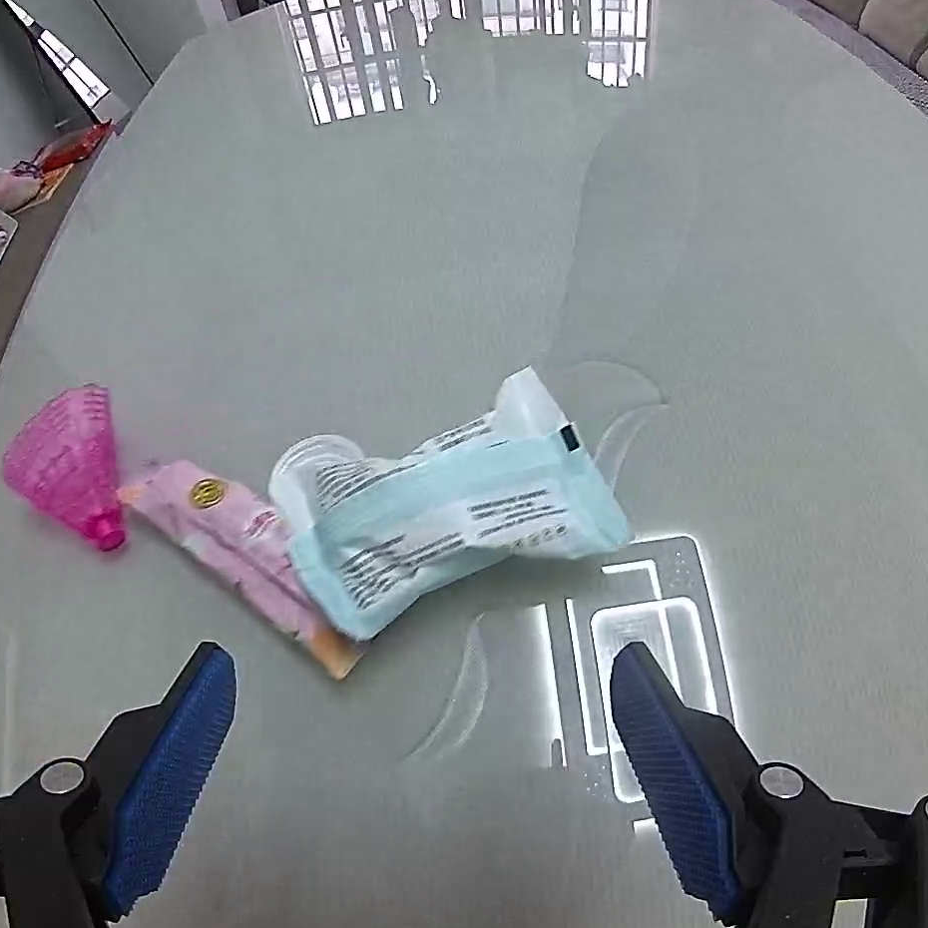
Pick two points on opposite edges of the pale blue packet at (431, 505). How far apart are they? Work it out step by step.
Physical size ≈ 11.0 cm
Endpoints: (291, 556), (587, 449)
Size in the image = √((587 − 291)² + (556 − 449)²) = 315 px
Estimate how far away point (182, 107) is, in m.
0.48
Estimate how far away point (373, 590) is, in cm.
19.4
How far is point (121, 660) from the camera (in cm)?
22.7
